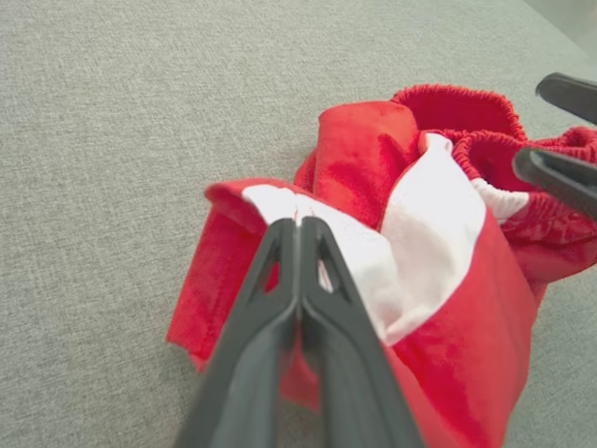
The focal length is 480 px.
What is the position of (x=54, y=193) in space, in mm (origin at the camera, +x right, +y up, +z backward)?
(-101, 13, -190)

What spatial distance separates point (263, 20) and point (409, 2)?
19.3cm

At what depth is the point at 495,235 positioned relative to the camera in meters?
0.180

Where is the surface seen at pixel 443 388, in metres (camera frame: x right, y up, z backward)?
(0.046, -0.052, -0.152)

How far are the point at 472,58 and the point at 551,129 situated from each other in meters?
0.090

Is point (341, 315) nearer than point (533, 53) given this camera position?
Yes

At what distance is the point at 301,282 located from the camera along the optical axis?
8.1 centimetres

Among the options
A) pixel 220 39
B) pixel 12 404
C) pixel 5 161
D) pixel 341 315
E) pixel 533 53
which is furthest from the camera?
pixel 533 53

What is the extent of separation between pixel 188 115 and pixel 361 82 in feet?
0.429

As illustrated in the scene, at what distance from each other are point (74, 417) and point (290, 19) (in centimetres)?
28.9

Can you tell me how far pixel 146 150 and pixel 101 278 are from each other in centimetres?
6.8

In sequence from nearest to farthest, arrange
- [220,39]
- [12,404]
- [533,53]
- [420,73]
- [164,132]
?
[12,404] < [164,132] < [220,39] < [420,73] < [533,53]

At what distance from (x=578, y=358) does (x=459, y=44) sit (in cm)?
27.7

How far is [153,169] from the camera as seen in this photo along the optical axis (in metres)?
0.213

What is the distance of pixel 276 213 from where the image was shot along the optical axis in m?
0.107

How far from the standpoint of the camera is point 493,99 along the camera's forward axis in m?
0.232

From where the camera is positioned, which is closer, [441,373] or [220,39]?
[441,373]

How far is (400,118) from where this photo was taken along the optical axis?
21.1 centimetres

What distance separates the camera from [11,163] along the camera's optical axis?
0.190 metres

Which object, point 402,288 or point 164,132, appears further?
point 164,132

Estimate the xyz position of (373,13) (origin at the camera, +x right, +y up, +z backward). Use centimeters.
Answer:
(6.4, 18.1, -39.8)

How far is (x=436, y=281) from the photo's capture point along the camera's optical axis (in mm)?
158

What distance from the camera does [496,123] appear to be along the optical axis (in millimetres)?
235
